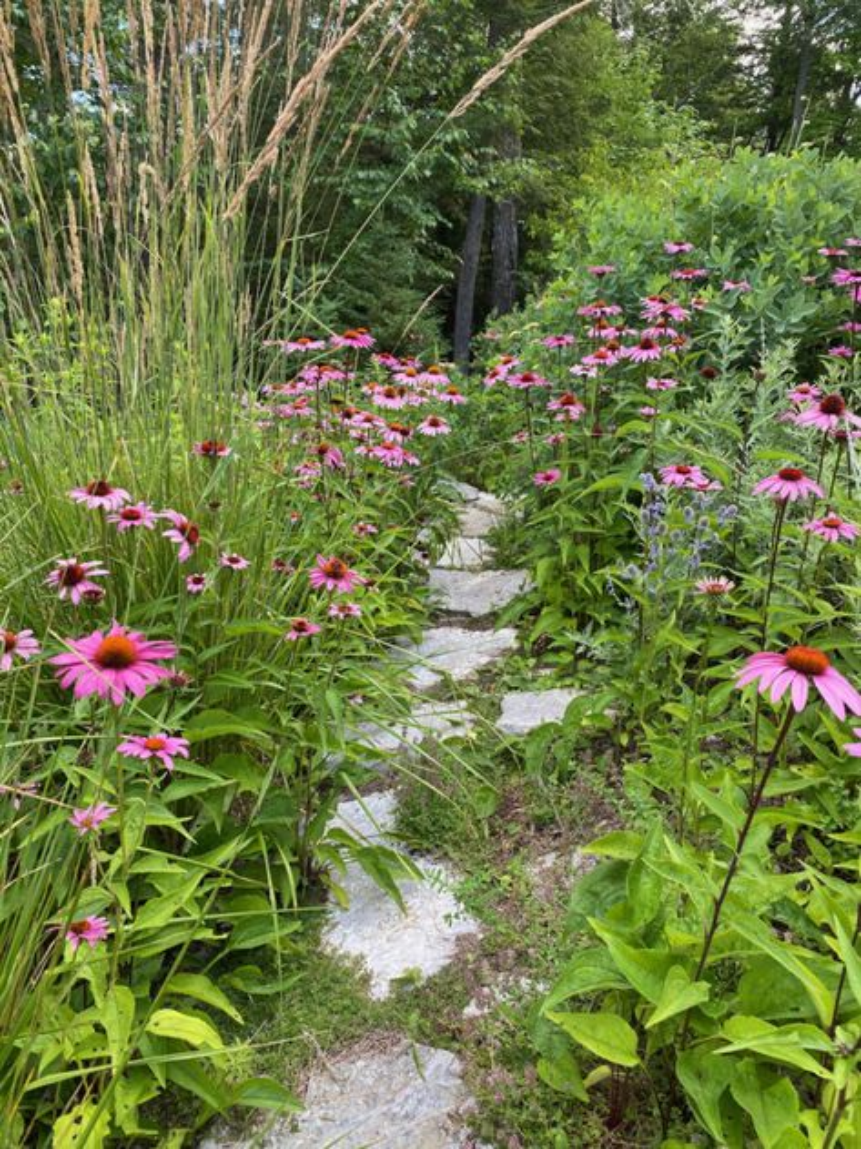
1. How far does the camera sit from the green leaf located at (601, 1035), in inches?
In this image, the depth of the green leaf located at (601, 1035) is roughly 64.9 in.
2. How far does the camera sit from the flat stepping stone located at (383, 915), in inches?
In this image, the depth of the flat stepping stone located at (383, 915) is roughly 90.7 in.
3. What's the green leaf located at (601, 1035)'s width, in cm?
The width of the green leaf located at (601, 1035) is 5.9 cm.
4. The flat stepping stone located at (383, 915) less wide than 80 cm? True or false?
True
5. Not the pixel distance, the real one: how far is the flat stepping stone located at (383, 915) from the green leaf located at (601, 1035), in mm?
From the flat stepping stone located at (383, 915) to the green leaf located at (601, 1035) it is 737 mm.
